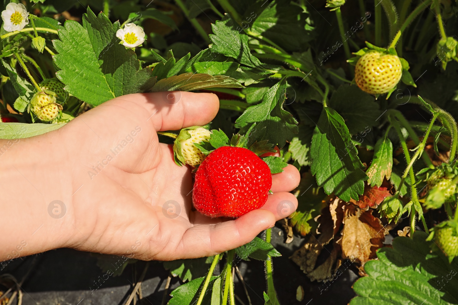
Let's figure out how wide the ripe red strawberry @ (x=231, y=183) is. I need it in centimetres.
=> 4.0 centimetres
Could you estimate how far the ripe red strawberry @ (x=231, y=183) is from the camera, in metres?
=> 0.267 metres
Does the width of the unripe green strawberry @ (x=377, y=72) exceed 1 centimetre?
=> Yes
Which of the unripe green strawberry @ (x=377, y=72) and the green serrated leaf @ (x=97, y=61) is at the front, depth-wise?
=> The unripe green strawberry
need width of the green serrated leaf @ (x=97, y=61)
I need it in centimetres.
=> 5.2 centimetres
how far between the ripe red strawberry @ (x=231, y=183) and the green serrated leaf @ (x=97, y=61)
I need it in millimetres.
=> 113 millimetres
